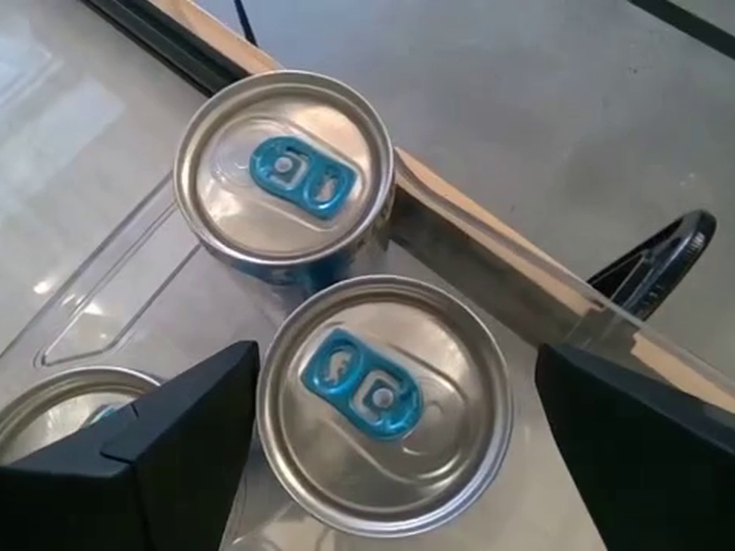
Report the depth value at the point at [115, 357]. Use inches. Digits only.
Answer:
9.4
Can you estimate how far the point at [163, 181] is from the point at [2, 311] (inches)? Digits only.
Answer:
4.1
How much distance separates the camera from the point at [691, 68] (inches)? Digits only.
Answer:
42.8
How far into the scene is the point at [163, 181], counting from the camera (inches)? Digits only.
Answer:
10.5
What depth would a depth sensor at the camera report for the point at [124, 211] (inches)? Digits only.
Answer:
10.3
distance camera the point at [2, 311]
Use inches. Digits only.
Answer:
9.6
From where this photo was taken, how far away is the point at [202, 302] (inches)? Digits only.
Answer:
9.7
